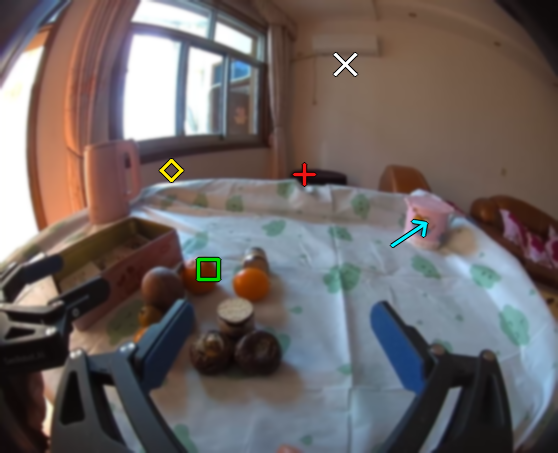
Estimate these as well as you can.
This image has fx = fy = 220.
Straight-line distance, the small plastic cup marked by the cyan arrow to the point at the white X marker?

2.58 m

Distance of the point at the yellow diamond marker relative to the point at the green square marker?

1.40 m

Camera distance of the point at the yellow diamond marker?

1.33 m

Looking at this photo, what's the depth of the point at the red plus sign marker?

2.16 m

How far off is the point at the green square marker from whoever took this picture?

0.23 m

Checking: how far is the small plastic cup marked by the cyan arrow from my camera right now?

0.32 m

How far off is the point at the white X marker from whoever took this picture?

1.81 m

